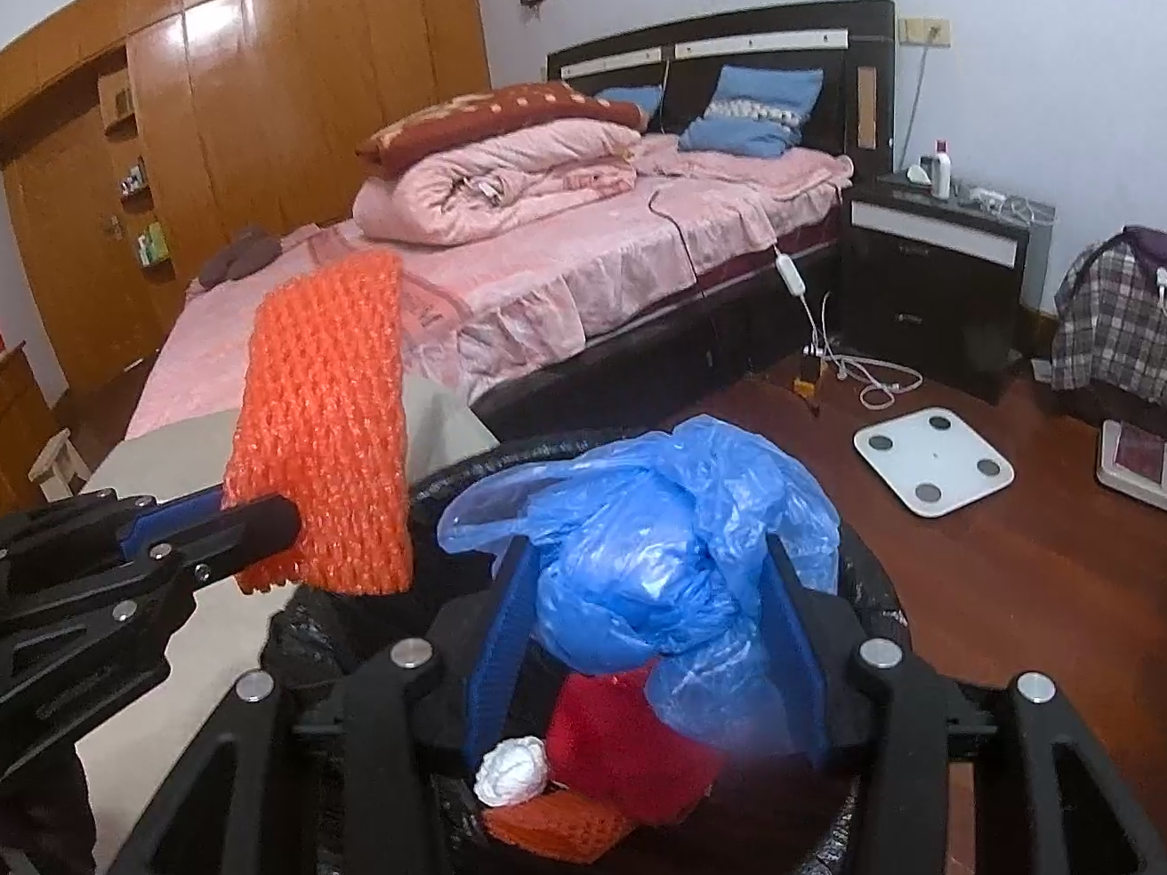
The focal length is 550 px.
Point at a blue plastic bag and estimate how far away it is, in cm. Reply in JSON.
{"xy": [647, 531], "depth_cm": 11.4}
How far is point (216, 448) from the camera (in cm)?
46.6
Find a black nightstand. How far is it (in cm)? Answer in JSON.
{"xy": [934, 274], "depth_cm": 114.7}
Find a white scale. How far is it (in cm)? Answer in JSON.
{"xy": [938, 466], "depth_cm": 100.8}
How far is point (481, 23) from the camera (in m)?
2.77
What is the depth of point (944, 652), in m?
0.68
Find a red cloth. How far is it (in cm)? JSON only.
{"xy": [607, 747], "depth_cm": 28.0}
